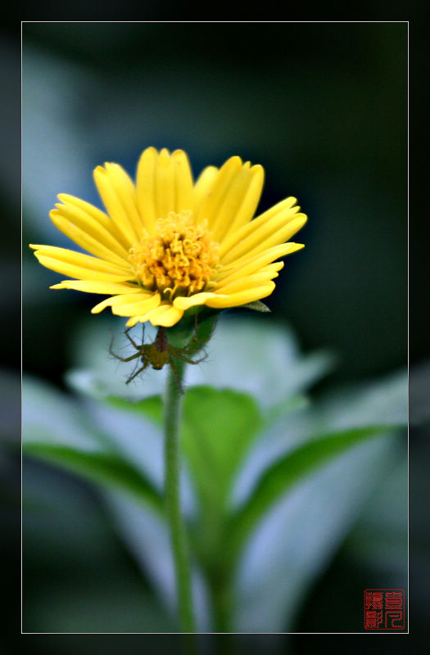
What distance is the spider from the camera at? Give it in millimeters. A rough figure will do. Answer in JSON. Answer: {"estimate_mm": 80}
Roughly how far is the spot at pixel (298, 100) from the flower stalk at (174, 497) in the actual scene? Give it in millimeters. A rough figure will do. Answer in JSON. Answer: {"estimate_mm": 48}
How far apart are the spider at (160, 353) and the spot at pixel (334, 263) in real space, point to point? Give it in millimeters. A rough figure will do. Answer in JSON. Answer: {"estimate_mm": 36}
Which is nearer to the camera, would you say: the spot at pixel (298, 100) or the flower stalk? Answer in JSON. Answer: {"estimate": "flower stalk"}
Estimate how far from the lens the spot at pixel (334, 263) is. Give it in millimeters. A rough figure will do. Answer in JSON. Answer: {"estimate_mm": 109}
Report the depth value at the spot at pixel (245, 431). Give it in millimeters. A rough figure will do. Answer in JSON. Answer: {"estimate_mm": 93}
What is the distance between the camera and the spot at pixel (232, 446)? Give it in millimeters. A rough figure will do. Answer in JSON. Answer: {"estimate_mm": 94}
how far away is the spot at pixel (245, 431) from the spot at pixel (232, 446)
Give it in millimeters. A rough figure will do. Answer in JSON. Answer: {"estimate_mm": 2}
